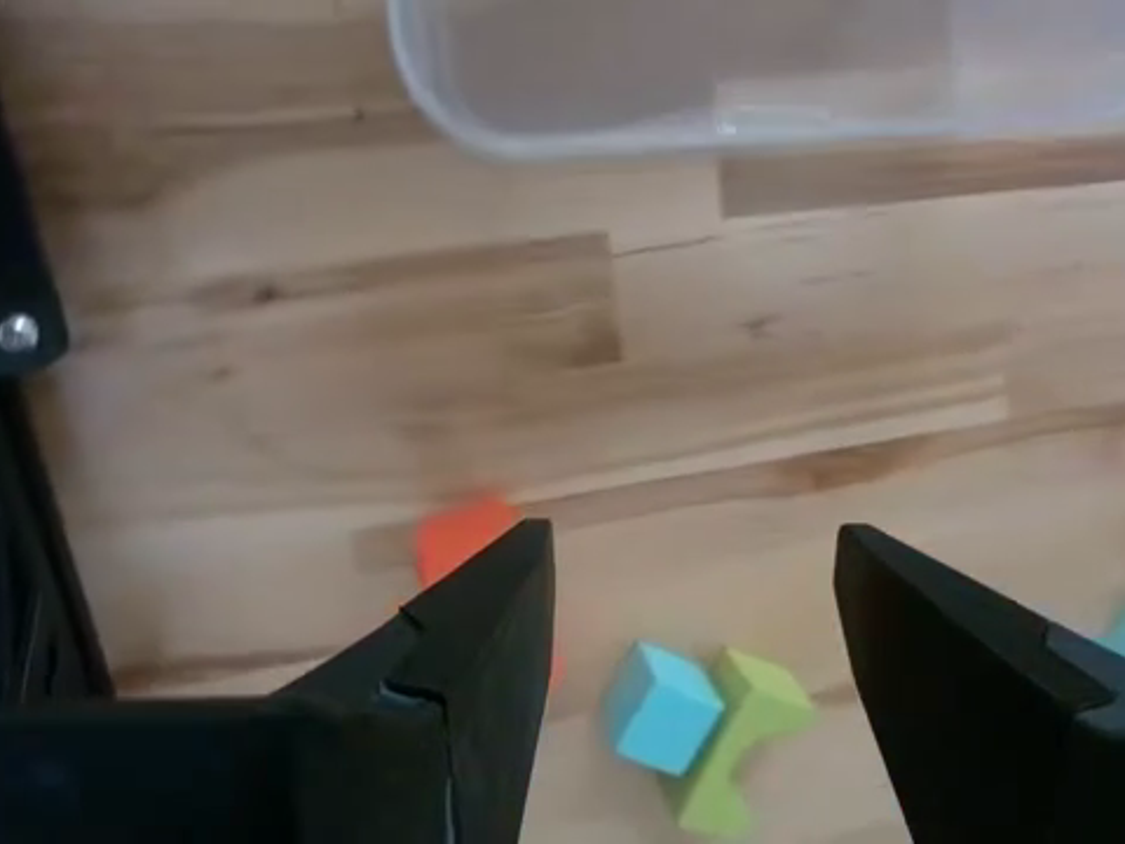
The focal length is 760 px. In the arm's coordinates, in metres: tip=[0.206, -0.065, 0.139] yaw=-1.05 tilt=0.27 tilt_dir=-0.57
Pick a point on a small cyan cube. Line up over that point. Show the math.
Small cyan cube: pixel (664, 709)
Spot straight below the gripper: (569, 383)
Offset right in the picture ≈ 0.028 m
Offset up in the picture ≈ -0.113 m
Picture right, in the arm's axes = (cos(yaw), sin(yaw)) = (cos(-1.05), sin(-1.05)) = (0.498, -0.867)
Picture up, in the arm's axes = (-sin(yaw), cos(yaw)) = (0.867, 0.498)
Move = offset right × picture right + offset up × picture up = 0.028 × (0.498, -0.867) + (-0.113) × (0.867, 0.498) = (-0.084, -0.081) m
Goal = tip + move = (0.206, -0.065) + (-0.084, -0.081) = (0.122, -0.146) m
Length of the move = √((-0.084)² + (-0.081)²) = 0.117 m
Lined up before the move (within 0.02 m)? 0.117 ≥ 0.02, so no
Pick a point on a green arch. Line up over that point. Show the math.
Green arch: pixel (741, 732)
Spot straight below the gripper: (569, 383)
Offset right in the picture ≈ 0.056 m
Offset up in the picture ≈ -0.125 m
Picture right, in the arm's axes = (cos(yaw), sin(yaw)) = (cos(-1.05), sin(-1.05)) = (0.498, -0.867)
Picture up, in the arm's axes = (-sin(yaw), cos(yaw)) = (0.867, 0.498)
Move = offset right × picture right + offset up × picture up = 0.056 × (0.498, -0.867) + (-0.125) × (0.867, 0.498) = (-0.080, -0.111) m
Goal = tip + move = (0.206, -0.065) + (-0.080, -0.111) = (0.126, -0.176) m
Length of the move = √((-0.080)² + (-0.111)²) = 0.137 m
Lined up before the move (within 0.02 m)? 0.137 ≥ 0.02, so no
